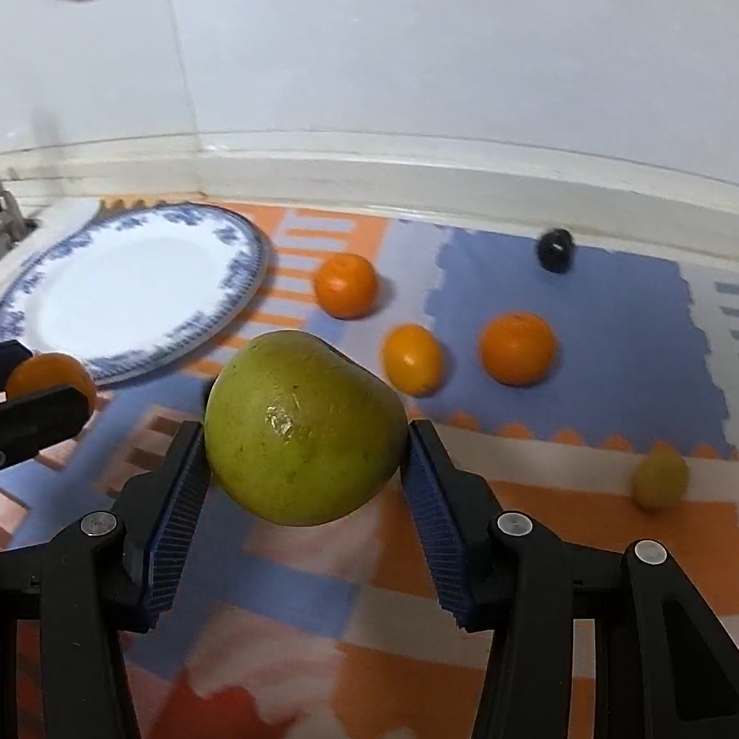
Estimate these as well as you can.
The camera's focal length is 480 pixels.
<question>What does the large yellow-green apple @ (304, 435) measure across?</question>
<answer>45 millimeters</answer>
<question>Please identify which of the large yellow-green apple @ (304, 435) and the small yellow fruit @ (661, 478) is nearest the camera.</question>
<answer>the large yellow-green apple</answer>
